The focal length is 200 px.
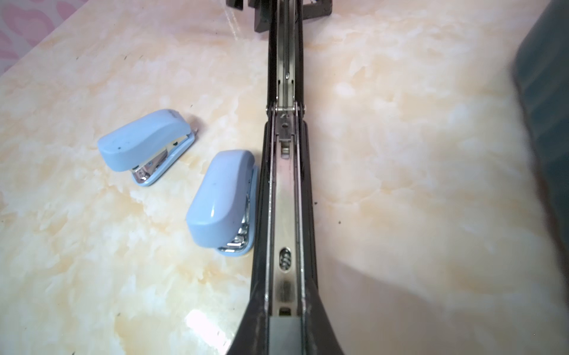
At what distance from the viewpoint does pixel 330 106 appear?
0.155 metres

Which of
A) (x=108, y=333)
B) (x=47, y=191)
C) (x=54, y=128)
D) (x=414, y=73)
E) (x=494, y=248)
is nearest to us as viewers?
(x=494, y=248)

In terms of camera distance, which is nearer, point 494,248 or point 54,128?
point 494,248

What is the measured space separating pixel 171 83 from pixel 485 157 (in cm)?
26.8

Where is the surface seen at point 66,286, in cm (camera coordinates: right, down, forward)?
(-15.6, 7.4, 14.3)

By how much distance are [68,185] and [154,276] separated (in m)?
0.135

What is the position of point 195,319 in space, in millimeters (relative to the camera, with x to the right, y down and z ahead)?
(-51, 78, 117)

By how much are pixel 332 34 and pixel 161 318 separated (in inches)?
9.81

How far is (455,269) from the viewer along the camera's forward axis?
3.93 inches

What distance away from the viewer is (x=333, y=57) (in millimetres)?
175

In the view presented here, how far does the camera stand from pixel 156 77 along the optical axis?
221mm

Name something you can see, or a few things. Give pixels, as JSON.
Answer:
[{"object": "long black stapler", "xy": [286, 190]}]

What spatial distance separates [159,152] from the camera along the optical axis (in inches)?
6.03

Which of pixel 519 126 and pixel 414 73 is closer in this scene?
pixel 519 126

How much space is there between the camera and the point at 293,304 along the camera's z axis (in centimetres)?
7.6

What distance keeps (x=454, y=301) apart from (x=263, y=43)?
23.9cm

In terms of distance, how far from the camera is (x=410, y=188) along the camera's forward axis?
12.0cm

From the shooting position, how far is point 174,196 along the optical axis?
0.505 feet
